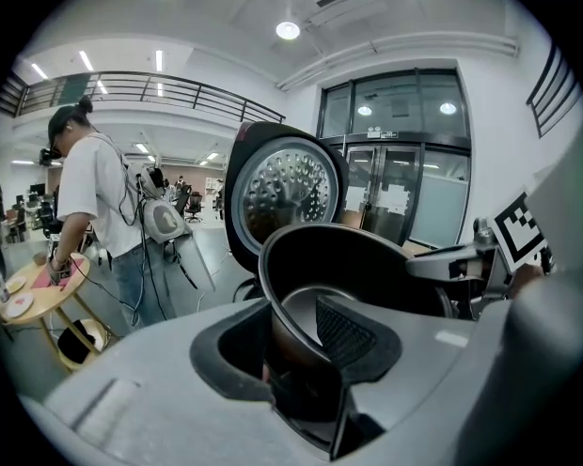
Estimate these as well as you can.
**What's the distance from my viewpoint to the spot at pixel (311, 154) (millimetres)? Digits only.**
229

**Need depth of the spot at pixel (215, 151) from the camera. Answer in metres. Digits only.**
4.251

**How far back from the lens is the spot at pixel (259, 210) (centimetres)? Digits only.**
22.3

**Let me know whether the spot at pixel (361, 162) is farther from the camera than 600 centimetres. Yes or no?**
no

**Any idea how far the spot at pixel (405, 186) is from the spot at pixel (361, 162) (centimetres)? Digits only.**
106.9

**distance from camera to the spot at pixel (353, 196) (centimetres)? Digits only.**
294.8

